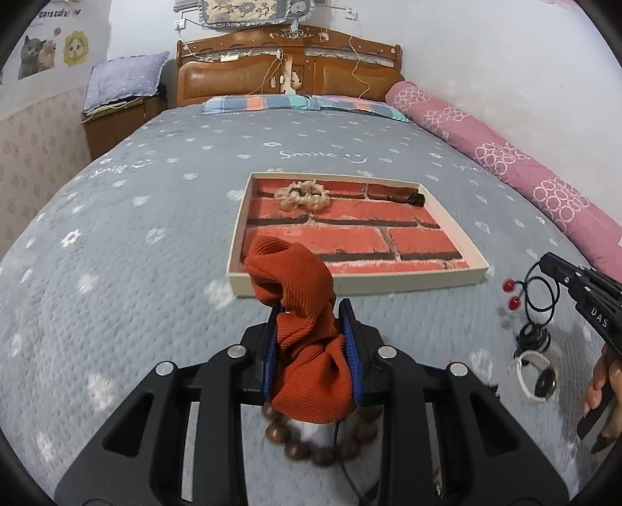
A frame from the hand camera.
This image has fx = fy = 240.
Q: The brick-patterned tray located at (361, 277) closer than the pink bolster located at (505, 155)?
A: Yes.
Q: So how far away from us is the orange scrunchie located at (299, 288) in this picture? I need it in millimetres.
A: Approximately 85 millimetres.
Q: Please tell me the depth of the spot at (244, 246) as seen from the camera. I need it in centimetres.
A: Approximately 29.9 centimetres.
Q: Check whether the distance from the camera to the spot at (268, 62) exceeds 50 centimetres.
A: Yes.
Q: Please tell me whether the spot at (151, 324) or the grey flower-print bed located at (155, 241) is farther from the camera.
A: The grey flower-print bed located at (155, 241).
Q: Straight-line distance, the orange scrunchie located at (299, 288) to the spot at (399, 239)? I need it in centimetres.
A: Approximately 29.1 centimetres.
